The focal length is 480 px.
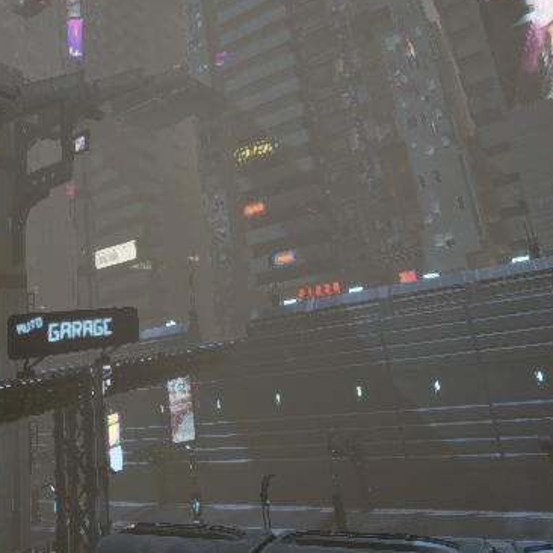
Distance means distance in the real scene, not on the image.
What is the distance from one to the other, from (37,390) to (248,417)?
17648 mm

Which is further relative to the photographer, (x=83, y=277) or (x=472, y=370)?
(x=83, y=277)

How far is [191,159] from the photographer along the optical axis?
72813 mm

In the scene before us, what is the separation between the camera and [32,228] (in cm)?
7959

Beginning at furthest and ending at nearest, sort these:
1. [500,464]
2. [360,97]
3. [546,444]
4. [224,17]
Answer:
[224,17]
[360,97]
[500,464]
[546,444]

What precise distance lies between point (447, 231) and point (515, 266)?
13.9m

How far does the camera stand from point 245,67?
5249 centimetres

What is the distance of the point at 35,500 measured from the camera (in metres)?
45.1

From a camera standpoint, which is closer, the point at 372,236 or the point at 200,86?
the point at 372,236

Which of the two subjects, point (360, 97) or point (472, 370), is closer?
point (472, 370)

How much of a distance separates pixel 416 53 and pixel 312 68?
11.1 meters

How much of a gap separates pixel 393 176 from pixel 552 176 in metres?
16.6

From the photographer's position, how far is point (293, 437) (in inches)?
1493

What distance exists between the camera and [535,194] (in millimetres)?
38885

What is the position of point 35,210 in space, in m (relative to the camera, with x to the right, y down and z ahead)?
(-39.43, -11.31, 80.34)

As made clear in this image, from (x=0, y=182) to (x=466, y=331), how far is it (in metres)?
34.9

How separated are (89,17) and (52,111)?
35.8 m

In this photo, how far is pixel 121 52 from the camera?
6530cm

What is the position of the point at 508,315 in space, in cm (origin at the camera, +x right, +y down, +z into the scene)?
(1448, 221, 3032)

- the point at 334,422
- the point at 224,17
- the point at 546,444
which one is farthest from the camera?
the point at 224,17

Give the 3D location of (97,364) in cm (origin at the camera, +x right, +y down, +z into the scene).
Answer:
(-996, 466, 2876)

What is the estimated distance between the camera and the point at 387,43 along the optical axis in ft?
153

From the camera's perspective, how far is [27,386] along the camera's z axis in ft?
85.3
